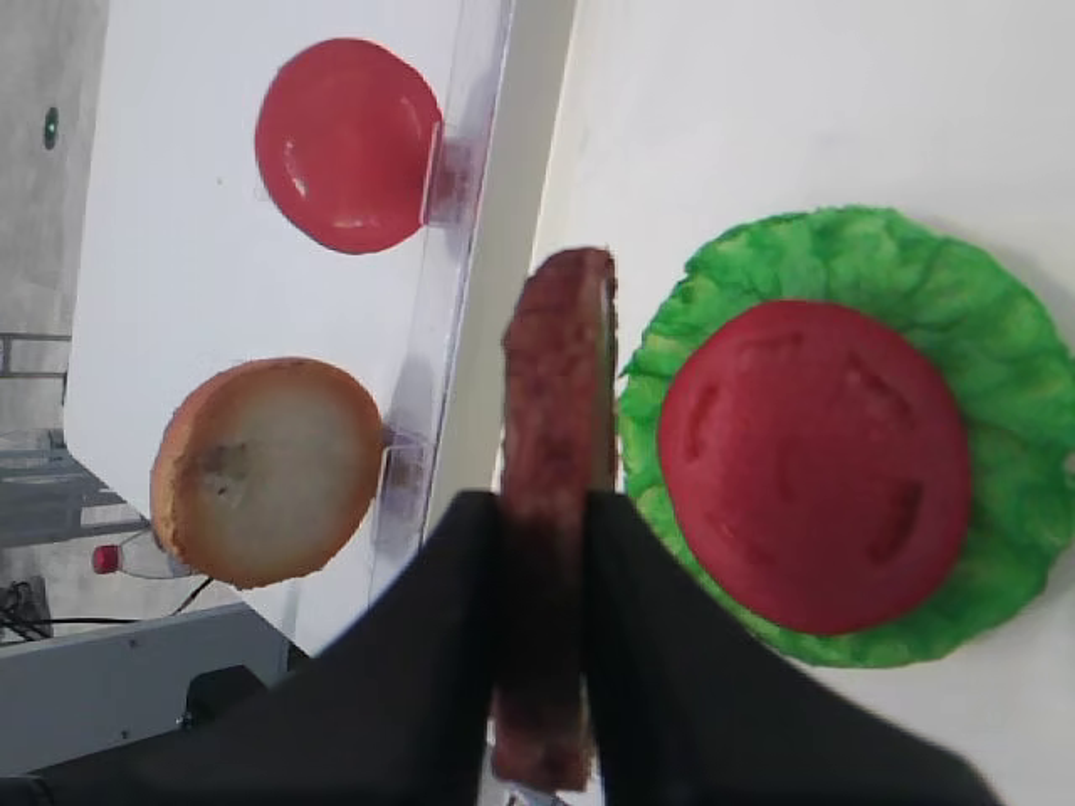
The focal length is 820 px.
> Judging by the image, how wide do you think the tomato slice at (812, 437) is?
Maybe 8 cm.
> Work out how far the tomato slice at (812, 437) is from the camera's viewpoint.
The camera is 20 cm from the tomato slice at (812, 437).
